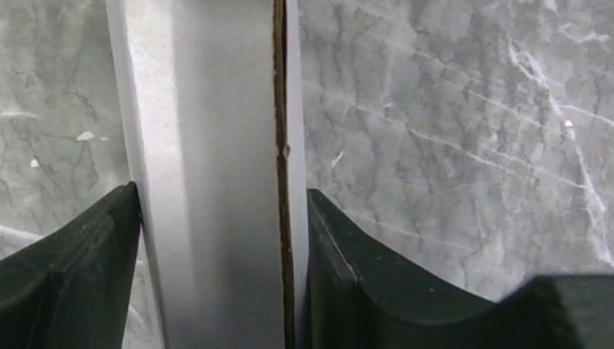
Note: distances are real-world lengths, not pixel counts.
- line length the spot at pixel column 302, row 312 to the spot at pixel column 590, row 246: 6 in
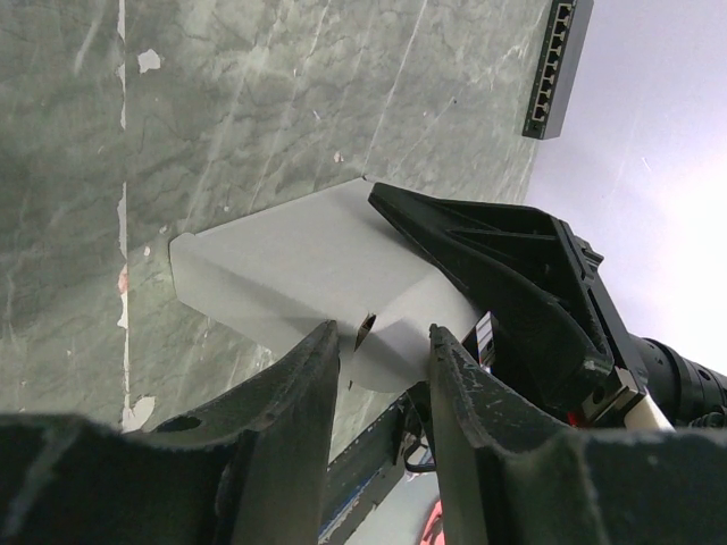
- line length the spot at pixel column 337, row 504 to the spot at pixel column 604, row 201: 21 in
